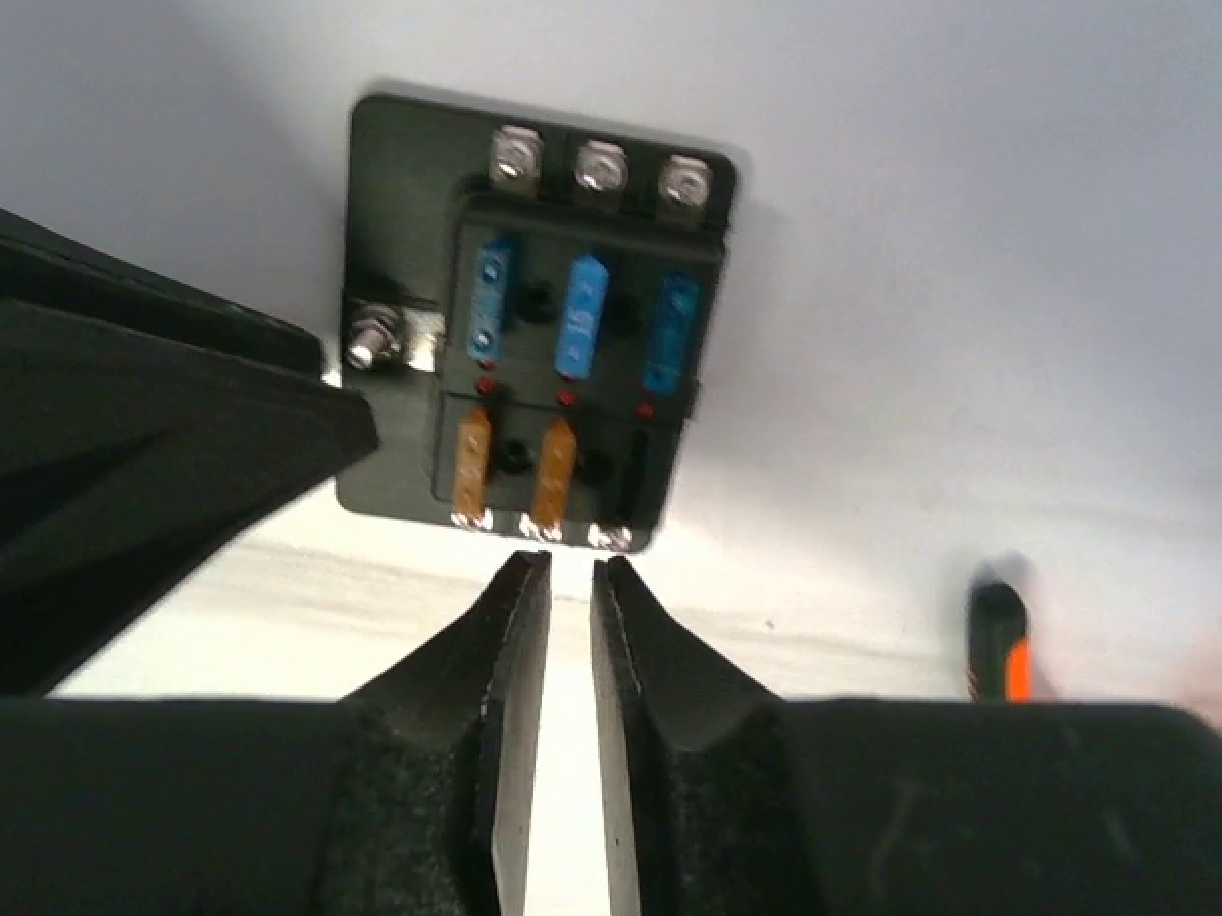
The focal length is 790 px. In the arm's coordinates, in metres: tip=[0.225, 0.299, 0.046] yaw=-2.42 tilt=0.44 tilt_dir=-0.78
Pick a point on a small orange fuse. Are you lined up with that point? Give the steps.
Small orange fuse: at (558, 458)
Spot straight below the gripper: (560, 518)
Gap right in the picture ≈ 0.001 m
Gap up in the picture ≈ 0.021 m
Picture right, in the arm's axes = (cos(yaw), sin(yaw)) = (cos(-2.42), sin(-2.42)) = (-0.751, -0.661)
Picture up, in the arm's axes = (-sin(yaw), cos(yaw)) = (0.661, -0.751)
Move = gap right × picture right + gap up × picture up = 0.001 × (-0.751, -0.661) + 0.021 × (0.661, -0.751) = (0.013, -0.016) m
New position = tip + move = (0.225, 0.299) + (0.013, -0.016) = (0.238, 0.283) m
Length of the move = √(0.013² + (-0.016)²) = 0.021 m
Lined up (within 0.02 m)? 0.021 ≥ 0.02, so no
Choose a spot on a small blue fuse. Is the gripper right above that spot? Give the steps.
Small blue fuse: at (588, 276)
Spot straight below the gripper: (560, 518)
Gap right in the picture ≈ 0.006 m
Gap up in the picture ≈ 0.054 m
Picture right, in the arm's axes = (cos(yaw), sin(yaw)) = (cos(-2.42), sin(-2.42)) = (-0.751, -0.661)
Picture up, in the arm's axes = (-sin(yaw), cos(yaw)) = (0.661, -0.751)
Move = gap right × picture right + gap up × picture up = 0.006 × (-0.751, -0.661) + 0.054 × (0.661, -0.751) = (0.031, -0.045) m
New position = tip + move = (0.225, 0.299) + (0.031, -0.045) = (0.256, 0.254) m
Length of the move = √(0.031² + (-0.045)²) = 0.055 m
Lined up (within 0.02 m)? 0.055 ≥ 0.02, so no
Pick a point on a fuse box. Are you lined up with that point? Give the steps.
Fuse box: at (534, 258)
Spot straight below the gripper: (560, 518)
Gap right in the picture ≈ -0.003 m
Gap up in the picture ≈ 0.056 m
Picture right, in the arm's axes = (cos(yaw), sin(yaw)) = (cos(-2.42), sin(-2.42)) = (-0.751, -0.661)
Picture up, in the arm's axes = (-sin(yaw), cos(yaw)) = (0.661, -0.751)
Move = gap right × picture right + gap up × picture up = -0.003 × (-0.751, -0.661) + 0.056 × (0.661, -0.751) = (0.039, -0.040) m
New position = tip + move = (0.225, 0.299) + (0.039, -0.040) = (0.264, 0.259) m
Length of the move = √(0.039² + (-0.040)²) = 0.056 m
Lined up (within 0.02 m)? 0.056 ≥ 0.02, so no
